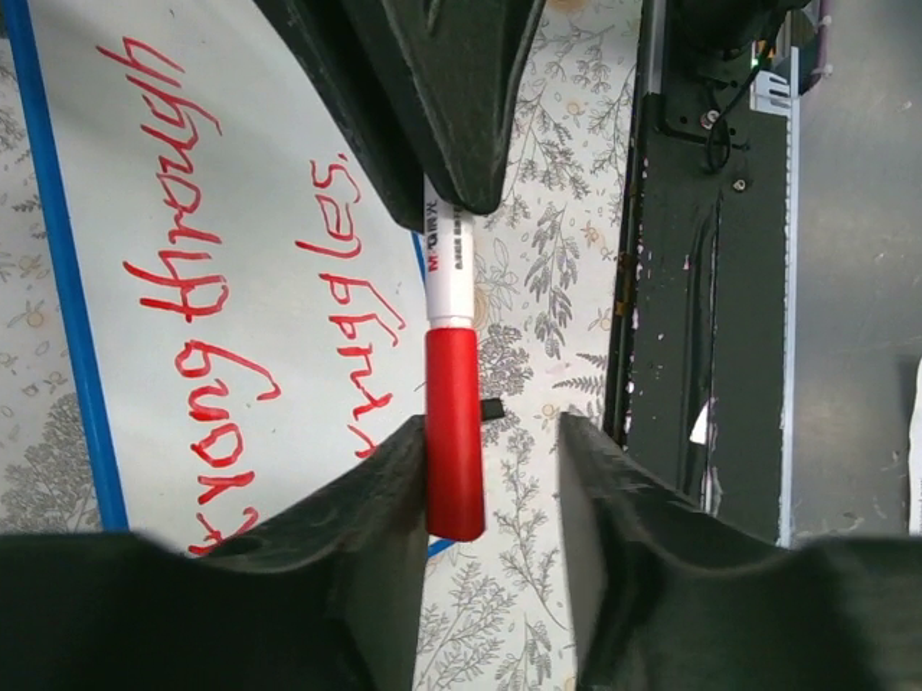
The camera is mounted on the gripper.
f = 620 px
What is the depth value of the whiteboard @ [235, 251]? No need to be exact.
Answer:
10 inches.
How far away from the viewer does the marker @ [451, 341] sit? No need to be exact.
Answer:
5 inches.
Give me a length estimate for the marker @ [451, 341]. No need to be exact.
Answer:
3 inches.
